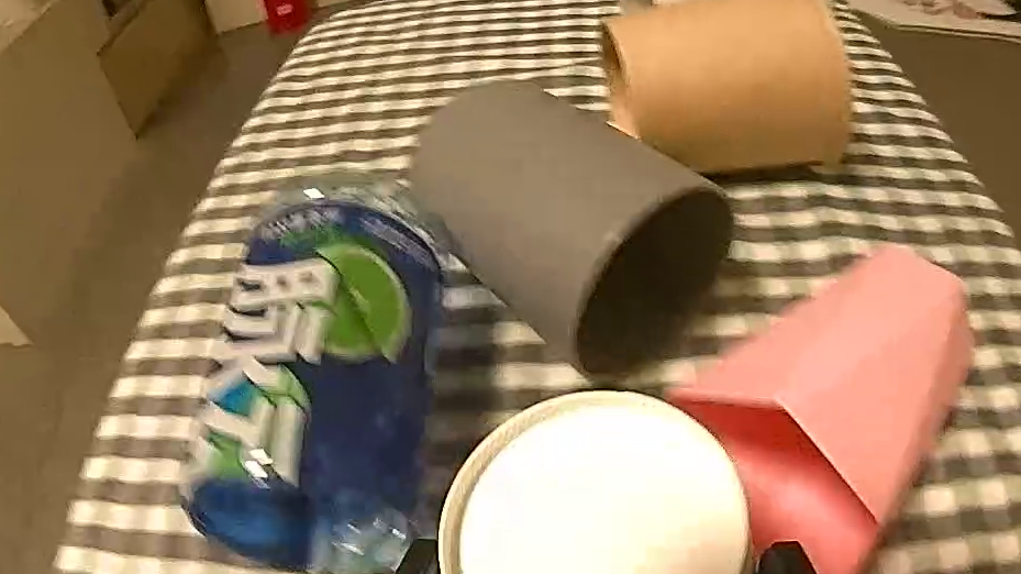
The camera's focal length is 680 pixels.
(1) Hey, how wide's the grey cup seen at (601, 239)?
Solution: 63 mm
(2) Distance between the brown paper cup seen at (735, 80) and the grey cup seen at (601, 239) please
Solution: 109 mm
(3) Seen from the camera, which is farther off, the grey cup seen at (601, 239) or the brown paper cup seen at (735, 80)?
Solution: the brown paper cup
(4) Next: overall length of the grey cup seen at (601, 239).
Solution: 113 mm
